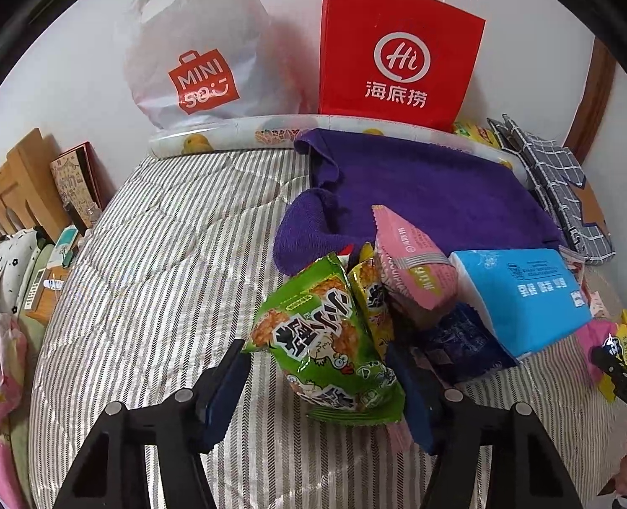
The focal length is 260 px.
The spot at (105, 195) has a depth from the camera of 0.546 meters.
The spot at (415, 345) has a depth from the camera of 0.151 meters.
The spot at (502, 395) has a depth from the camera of 0.139 meters.
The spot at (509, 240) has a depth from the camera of 0.251 meters.
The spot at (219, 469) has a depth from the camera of 0.108 meters.
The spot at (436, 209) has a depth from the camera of 0.272 meters.
